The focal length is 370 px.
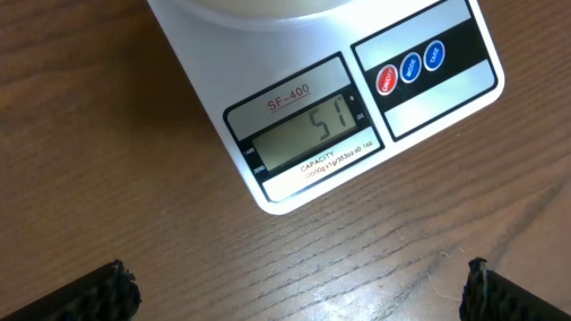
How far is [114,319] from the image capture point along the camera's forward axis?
0.311 ft

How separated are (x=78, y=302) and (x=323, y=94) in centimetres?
14.0

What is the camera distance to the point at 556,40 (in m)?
0.217

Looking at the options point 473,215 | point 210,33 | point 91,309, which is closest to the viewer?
point 91,309

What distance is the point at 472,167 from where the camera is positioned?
0.698 ft

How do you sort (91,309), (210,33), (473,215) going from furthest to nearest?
(473,215) > (210,33) > (91,309)

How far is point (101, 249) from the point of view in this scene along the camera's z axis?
0.199 m

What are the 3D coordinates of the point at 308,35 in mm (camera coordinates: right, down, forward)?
(11, -62, 182)

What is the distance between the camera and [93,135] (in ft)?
0.650

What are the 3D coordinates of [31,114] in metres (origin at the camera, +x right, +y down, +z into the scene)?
(-0.132, -0.024, 0.196)

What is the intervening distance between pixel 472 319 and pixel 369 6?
150 mm

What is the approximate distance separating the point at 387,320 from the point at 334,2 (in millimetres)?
176

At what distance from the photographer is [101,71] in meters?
0.198

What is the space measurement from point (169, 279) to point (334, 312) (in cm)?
9.4

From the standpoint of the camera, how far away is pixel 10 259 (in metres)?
0.196

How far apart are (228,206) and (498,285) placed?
0.144 metres

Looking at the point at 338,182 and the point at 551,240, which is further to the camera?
the point at 551,240

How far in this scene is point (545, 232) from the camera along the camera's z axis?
0.715 ft

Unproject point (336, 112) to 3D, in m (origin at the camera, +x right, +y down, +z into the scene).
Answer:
(0.026, -0.025, 0.188)

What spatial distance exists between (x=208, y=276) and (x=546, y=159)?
213 millimetres

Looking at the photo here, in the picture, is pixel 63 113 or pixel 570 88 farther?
pixel 570 88

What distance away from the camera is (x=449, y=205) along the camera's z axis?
0.213m

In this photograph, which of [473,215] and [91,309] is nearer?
[91,309]
